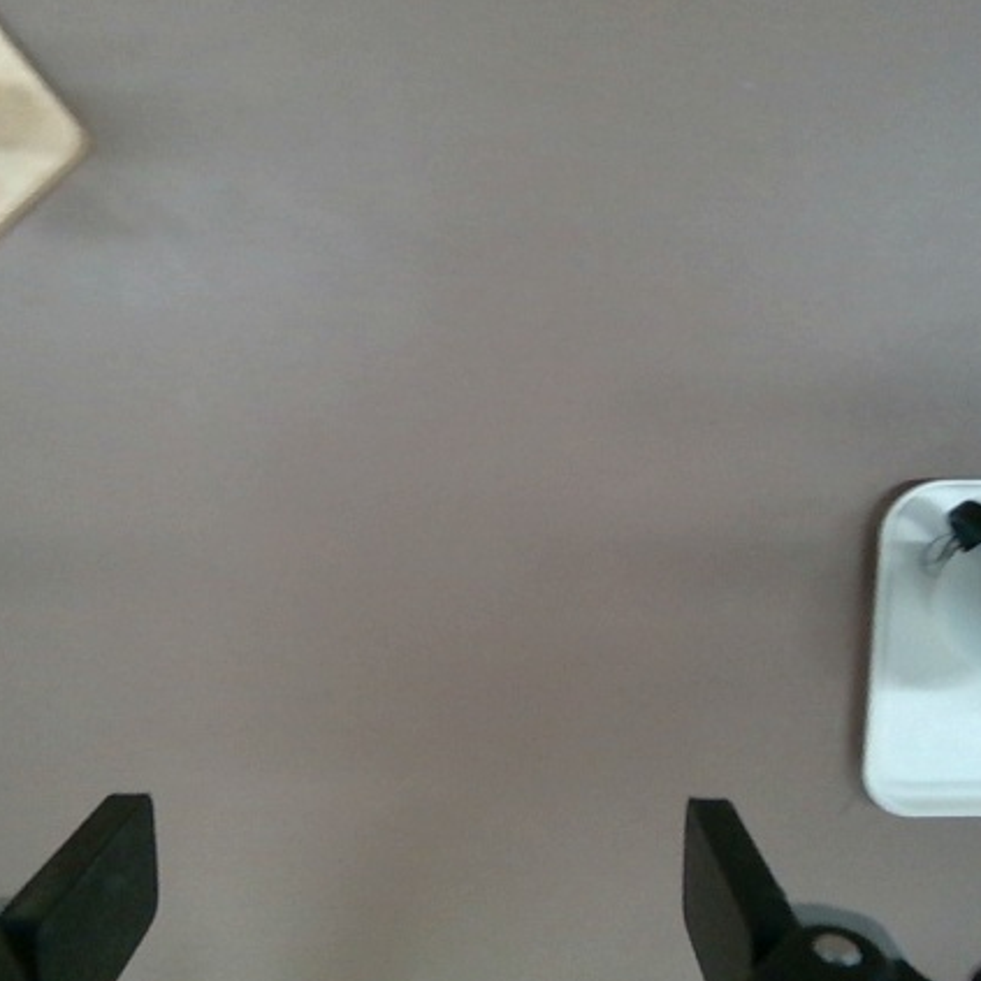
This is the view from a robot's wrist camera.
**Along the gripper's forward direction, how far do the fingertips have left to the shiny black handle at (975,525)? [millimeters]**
Close to 329 millimeters.

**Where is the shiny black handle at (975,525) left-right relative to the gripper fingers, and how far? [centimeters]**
28 centimeters right, more or less.

